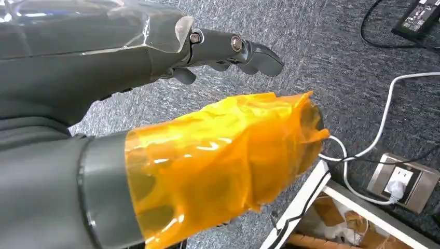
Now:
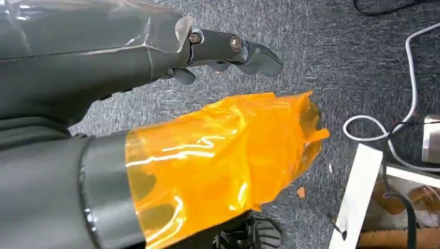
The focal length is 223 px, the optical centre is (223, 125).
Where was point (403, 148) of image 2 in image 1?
[356, 175]
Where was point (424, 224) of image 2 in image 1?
[347, 240]
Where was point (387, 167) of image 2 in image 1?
[330, 189]
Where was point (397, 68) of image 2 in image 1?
[376, 102]
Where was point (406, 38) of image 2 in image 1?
[394, 77]
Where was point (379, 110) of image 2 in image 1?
[348, 135]
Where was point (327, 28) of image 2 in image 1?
[329, 44]
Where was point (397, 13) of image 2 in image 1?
[396, 51]
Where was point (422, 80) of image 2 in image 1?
[393, 120]
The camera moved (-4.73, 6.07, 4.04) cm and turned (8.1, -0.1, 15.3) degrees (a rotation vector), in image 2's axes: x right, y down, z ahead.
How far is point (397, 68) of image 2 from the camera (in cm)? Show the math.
In image 1: (376, 102)
Lens distortion: small
With the camera's turn undone = (376, 102) rotated by (-8.1, 0.1, -15.3) degrees = (367, 94)
Shift in x = 367 - 397 = -30 px
Pixels from centre = 367 - 223 = 144 px
Depth = (focal length * move right - pixels from centre * move ahead) / shift = (223 * (-4.73) - 144 * 4.04) / (-30) = (-1054.79 - 581.76) / (-30) = -1636.55 / (-30) = 54.6 cm
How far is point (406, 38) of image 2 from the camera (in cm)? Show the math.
In image 1: (394, 77)
Lens distortion: small
With the camera's turn undone = (394, 77) rotated by (-8.1, 0.1, -15.3) degrees = (375, 67)
Shift in x = 375 - 406 = -31 px
Pixels from centre = 375 - 223 = 152 px
Depth = (focal length * move right - pixels from centre * move ahead) / shift = (223 * (-4.73) - 152 * 4.04) / (-31) = (-1054.79 - 614.08) / (-31) = -1668.87 / (-31) = 53.8 cm
